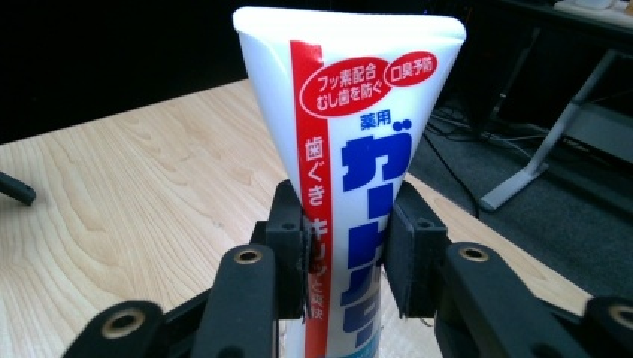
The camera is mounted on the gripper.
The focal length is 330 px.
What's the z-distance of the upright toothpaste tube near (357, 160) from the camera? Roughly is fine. 3 inches
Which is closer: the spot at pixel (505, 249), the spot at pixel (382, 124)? the spot at pixel (382, 124)
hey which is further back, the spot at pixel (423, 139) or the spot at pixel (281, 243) the spot at pixel (423, 139)
